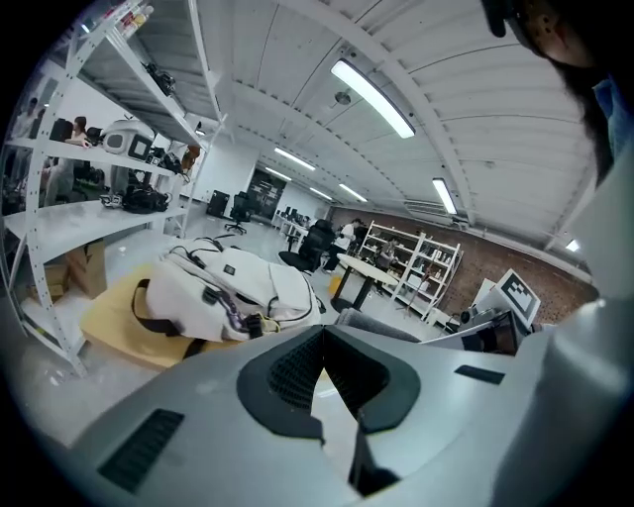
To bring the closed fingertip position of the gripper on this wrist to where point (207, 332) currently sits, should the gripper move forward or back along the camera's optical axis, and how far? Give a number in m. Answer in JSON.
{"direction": "forward", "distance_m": 0.112}

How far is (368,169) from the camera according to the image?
11.394 feet

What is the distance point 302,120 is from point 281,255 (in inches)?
104.48

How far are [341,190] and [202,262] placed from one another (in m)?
5.613

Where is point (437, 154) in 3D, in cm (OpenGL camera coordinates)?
(190.7, 160.5, -182.5)

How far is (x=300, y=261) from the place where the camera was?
7.217 feet

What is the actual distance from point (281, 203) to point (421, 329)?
534.6 cm

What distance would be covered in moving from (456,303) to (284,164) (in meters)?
6.610

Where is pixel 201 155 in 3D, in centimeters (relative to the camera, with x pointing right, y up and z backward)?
(-378.4, 308.0, -351.8)

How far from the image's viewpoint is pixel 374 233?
5.125 meters

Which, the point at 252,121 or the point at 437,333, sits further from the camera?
the point at 252,121

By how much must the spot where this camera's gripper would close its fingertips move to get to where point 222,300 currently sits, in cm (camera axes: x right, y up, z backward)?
(-21.1, -4.6, -16.0)

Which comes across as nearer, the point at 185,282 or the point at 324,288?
the point at 185,282

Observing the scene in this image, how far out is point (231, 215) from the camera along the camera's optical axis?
3.955 metres

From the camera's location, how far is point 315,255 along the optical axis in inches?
85.55

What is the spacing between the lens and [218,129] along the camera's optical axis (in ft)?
4.730

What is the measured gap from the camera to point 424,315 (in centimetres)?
299.6

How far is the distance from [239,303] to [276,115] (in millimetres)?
3815

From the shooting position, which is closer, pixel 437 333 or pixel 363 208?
pixel 437 333

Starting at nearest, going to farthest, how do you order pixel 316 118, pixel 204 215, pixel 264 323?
pixel 264 323 < pixel 316 118 < pixel 204 215

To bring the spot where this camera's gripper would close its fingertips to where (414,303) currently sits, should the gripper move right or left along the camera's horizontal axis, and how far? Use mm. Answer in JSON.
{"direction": "right", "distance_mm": 2409}

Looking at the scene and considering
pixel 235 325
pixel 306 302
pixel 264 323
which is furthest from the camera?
pixel 306 302

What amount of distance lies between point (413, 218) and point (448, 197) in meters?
2.163

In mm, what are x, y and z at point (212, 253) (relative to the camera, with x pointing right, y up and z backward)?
(-326, -1, -395)

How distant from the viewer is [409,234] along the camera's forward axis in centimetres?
404.9

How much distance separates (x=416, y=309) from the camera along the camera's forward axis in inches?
126.54

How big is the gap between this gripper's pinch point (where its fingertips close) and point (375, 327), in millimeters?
68
